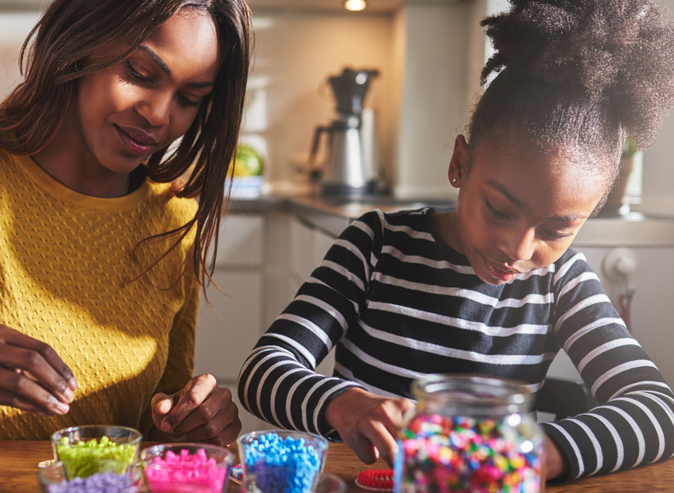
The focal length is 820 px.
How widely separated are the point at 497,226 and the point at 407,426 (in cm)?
49

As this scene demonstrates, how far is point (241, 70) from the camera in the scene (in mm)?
1191

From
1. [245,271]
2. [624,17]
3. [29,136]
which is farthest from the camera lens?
[245,271]

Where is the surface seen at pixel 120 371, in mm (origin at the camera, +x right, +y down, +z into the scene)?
(-308, 179, 1151)

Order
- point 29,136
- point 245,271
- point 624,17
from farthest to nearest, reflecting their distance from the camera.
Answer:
point 245,271 > point 29,136 > point 624,17

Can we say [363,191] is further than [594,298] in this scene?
Yes

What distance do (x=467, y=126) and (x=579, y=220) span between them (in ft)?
0.70

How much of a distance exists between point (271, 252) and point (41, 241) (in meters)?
1.93

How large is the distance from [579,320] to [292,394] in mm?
414

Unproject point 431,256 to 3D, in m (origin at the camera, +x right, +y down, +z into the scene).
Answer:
(0.13, 0.01, 1.15)

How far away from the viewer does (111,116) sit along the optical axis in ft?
3.53

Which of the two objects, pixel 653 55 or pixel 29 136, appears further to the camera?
pixel 29 136

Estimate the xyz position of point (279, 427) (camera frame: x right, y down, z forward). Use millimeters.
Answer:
(-74, 235, 1057)

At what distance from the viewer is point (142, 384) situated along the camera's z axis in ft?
3.89

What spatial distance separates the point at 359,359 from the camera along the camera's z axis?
44.5 inches

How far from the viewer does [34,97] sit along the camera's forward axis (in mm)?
1121

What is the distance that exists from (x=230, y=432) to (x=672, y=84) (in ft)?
2.17

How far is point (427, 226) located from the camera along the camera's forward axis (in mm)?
1181

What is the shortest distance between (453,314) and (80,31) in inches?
24.5

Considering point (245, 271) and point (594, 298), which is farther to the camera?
point (245, 271)

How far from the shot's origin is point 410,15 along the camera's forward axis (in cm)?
322

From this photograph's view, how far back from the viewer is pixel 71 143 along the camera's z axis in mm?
1190

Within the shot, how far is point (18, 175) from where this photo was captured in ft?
3.74
